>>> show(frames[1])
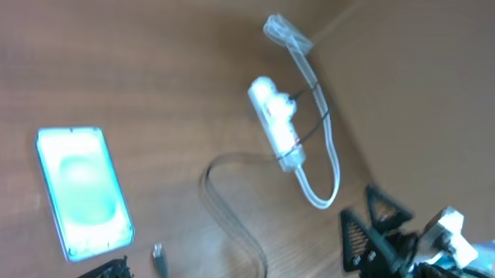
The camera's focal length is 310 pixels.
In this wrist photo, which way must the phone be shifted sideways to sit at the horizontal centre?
Right
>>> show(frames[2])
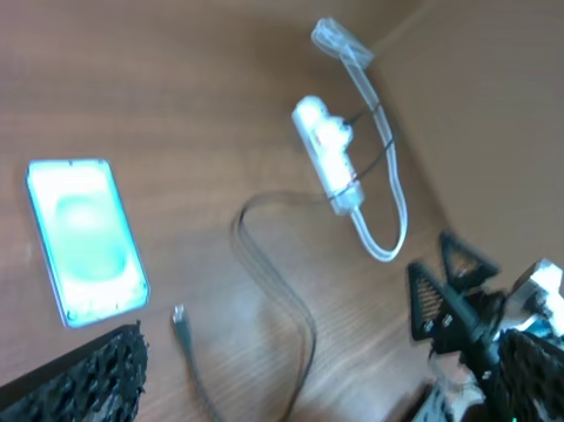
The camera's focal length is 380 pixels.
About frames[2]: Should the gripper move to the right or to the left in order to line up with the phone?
Left
